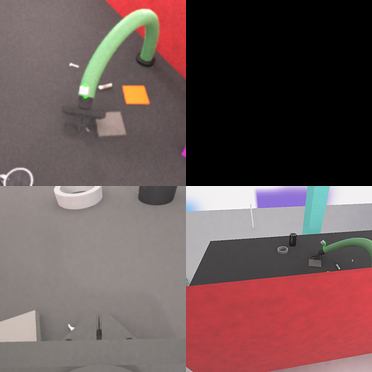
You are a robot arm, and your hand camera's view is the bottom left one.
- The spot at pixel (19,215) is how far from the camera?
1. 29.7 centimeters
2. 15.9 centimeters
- 1. 29.7 centimeters
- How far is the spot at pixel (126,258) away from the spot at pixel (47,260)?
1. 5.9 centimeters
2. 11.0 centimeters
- 2. 11.0 centimeters
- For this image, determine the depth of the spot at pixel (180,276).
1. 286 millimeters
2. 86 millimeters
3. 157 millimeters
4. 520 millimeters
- 3. 157 millimeters
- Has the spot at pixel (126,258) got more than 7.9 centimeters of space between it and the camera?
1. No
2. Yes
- 2. Yes
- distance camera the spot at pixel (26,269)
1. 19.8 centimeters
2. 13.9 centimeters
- 1. 19.8 centimeters
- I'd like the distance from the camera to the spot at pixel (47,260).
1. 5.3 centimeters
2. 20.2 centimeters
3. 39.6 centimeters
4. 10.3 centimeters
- 2. 20.2 centimeters
